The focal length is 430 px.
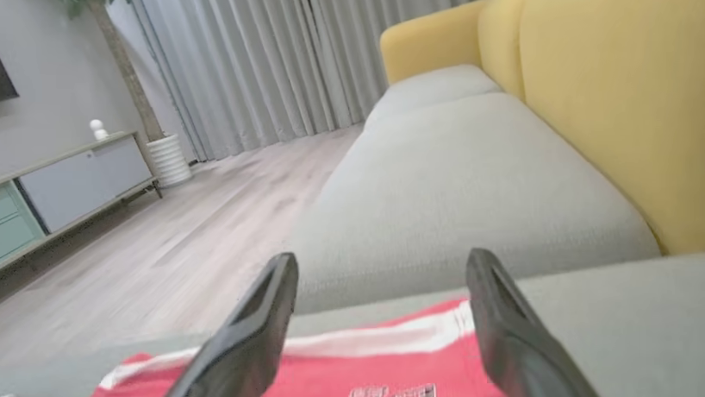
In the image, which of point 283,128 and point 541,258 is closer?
point 541,258

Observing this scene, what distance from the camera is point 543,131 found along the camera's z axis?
90.1 cm

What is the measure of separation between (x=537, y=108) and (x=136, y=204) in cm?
284.8

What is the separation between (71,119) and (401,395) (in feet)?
11.025

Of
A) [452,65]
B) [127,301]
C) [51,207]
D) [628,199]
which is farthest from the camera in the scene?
[452,65]

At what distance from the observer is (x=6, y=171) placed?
2.457 m

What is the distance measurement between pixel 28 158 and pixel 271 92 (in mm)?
1872

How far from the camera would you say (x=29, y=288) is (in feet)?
6.702

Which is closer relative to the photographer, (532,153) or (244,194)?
(532,153)

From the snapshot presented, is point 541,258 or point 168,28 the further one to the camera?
point 168,28

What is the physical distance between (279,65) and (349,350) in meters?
3.691

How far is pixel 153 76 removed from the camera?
3.832 m

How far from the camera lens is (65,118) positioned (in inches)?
114.34

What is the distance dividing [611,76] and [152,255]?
6.328ft

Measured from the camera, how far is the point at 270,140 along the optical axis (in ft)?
13.140

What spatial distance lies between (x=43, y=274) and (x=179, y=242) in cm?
77.6

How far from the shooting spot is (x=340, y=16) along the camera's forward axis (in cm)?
353.0

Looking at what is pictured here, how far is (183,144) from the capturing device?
4028 mm

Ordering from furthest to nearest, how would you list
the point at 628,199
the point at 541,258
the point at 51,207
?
1. the point at 51,207
2. the point at 628,199
3. the point at 541,258

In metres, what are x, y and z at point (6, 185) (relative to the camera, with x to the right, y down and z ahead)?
(-1.651, -0.058, 2.089)

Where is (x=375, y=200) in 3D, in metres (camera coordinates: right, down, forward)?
(0.039, 0.004, 0.725)

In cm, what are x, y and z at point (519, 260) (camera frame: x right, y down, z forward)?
(20.9, 7.7, 51.7)

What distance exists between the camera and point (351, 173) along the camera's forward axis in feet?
3.131
